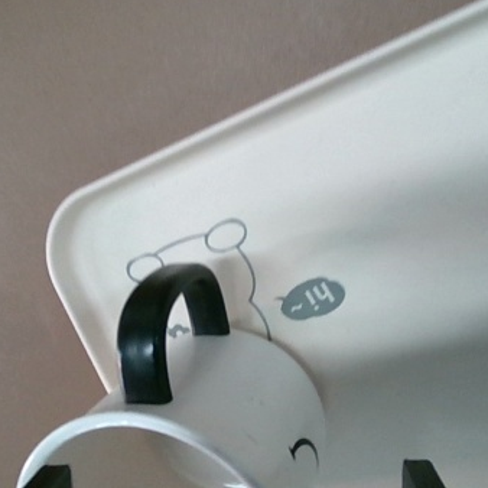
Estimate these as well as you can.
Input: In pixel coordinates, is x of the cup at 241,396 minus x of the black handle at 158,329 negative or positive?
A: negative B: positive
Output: B: positive
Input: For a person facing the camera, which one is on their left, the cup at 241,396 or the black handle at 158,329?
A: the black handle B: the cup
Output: B: the cup
